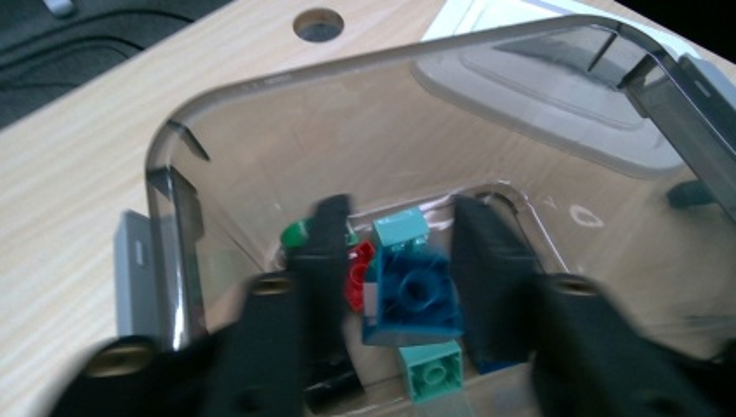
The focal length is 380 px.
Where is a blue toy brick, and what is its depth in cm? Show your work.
Location: (401, 228)
Edge pixels: (376, 238), (428, 225)
Size in the image = sqrt((428 - 376)**2 + (238 - 225)**2) = 54 px
Physical size ~ 3.4 cm
Depth = focal length * physical size / size in the image = 380 * 3.4 / 54 = 23.9 cm
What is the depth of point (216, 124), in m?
0.161
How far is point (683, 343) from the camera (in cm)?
24.7
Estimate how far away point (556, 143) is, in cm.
30.8
